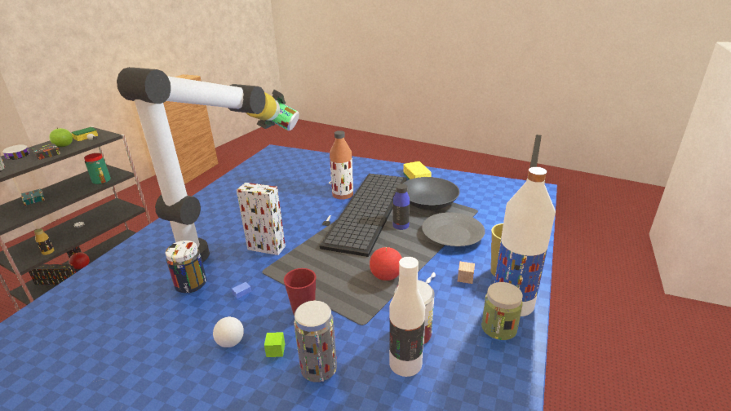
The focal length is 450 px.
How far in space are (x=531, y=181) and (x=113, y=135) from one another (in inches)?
76.07

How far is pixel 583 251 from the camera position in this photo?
252.3cm

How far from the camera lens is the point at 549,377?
1791 millimetres

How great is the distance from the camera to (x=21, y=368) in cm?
83.1

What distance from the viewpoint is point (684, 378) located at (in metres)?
1.773

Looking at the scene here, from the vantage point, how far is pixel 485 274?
103.8 centimetres

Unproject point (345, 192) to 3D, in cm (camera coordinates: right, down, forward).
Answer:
(-6.1, -3.9, 135.7)

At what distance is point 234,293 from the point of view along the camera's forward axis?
987 mm

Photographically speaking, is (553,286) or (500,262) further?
(553,286)

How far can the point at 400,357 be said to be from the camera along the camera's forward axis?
30.49 inches

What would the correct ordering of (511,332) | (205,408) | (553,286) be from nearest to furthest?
(205,408), (511,332), (553,286)

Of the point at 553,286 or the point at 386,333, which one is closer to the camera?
the point at 386,333

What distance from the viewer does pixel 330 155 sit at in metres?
1.310

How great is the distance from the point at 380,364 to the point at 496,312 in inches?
9.28

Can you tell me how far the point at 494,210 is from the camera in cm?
128.6

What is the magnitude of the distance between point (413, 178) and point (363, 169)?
0.778ft

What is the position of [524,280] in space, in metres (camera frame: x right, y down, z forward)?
(0.310, 0.146, 0.869)

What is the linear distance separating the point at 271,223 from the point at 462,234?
49.4 cm

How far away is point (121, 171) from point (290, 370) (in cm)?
177.9

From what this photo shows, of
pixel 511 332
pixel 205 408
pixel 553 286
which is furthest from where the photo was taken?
pixel 553 286

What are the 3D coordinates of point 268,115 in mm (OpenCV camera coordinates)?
(-265, -245, 1210)

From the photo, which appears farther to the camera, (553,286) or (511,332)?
(553,286)

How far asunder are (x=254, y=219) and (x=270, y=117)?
1.055 feet
